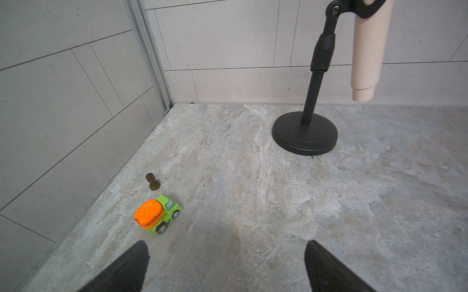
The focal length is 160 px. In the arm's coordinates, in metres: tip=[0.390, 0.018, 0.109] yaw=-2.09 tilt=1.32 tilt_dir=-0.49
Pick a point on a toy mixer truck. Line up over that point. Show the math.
Toy mixer truck: pixel (156, 213)
Where the gripper would land: below the image
Error right in the image ~ -0.088 m
Error up in the image ~ 0.069 m
Image right, in the arm's axes = (cos(yaw), sin(yaw)) = (cos(-2.09), sin(-2.09)) = (-0.496, -0.868)
Image up, in the arm's axes = (-sin(yaw), cos(yaw)) = (0.868, -0.496)
Move = error right * image right + error up * image up = -0.088 * (-0.496, -0.868) + 0.069 * (0.868, -0.496) = (0.104, 0.042) m
Goal = tip + move = (0.390, 0.018) + (0.104, 0.042) = (0.494, 0.060) m
Length of the move = sqrt(0.104**2 + 0.042**2) = 0.112 m
Lined up before moving (within 0.02 m)? 0.112 >= 0.02, so no
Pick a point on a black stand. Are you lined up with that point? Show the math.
Black stand: pixel (305, 136)
Where the gripper would land: below the image
Error right in the image ~ 0.140 m
Error up in the image ~ 0.203 m
Image right, in the arm's axes = (cos(yaw), sin(yaw)) = (cos(-2.09), sin(-2.09)) = (-0.496, -0.868)
Image up, in the arm's axes = (-sin(yaw), cos(yaw)) = (0.868, -0.496)
Move = error right * image right + error up * image up = 0.140 * (-0.496, -0.868) + 0.203 * (0.868, -0.496) = (0.107, -0.222) m
Goal = tip + move = (0.390, 0.018) + (0.107, -0.222) = (0.497, -0.204) m
Length of the move = sqrt(0.107**2 + (-0.222)**2) = 0.246 m
Lined up (within 0.02 m)? 0.246 >= 0.02, so no
